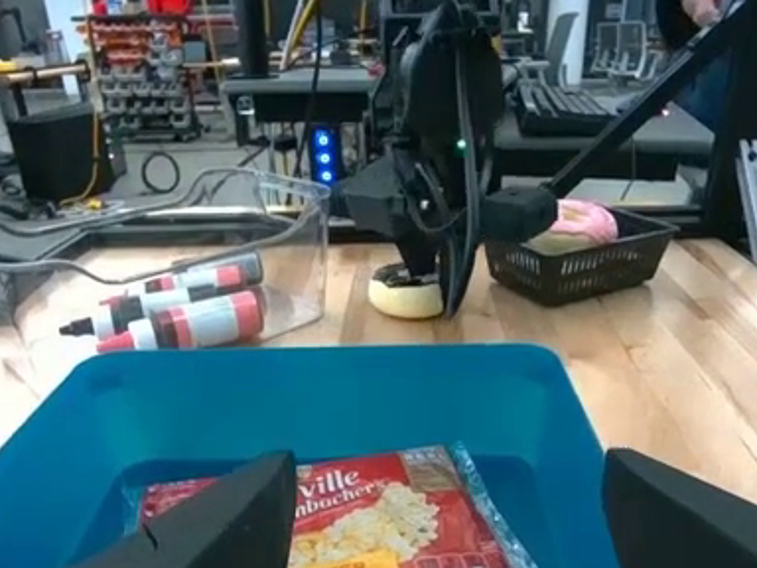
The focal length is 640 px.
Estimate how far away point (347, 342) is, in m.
0.508
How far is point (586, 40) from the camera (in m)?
4.466
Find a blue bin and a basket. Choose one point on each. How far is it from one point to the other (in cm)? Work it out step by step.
Blue bin: at (156, 415), depth: about 35.6 cm
Basket: at (558, 279), depth: about 54.6 cm
Gap in the image plane: about 29.1 cm
Depth gap = 54.6 - 35.6 = 19.0 cm
Distance = sqrt(gap in the image plane^2 + depth gap^2) = sqrt(29.1^2 + 19.0^2) = 34.8 cm
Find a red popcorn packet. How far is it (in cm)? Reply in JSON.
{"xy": [405, 549], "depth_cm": 27.8}
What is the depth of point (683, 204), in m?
0.759
